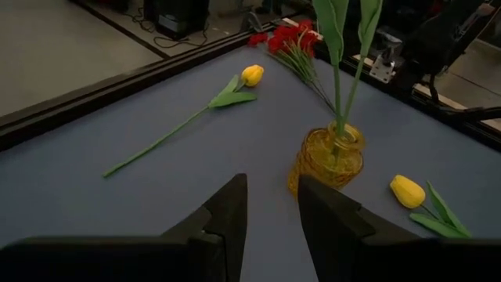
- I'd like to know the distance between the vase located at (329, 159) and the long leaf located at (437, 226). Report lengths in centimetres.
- 20.4 centimetres
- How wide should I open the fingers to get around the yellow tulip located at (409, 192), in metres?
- 0.032 metres
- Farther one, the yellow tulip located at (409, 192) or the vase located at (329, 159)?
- the yellow tulip
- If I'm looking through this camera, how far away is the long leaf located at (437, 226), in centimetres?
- 34.2 centimetres
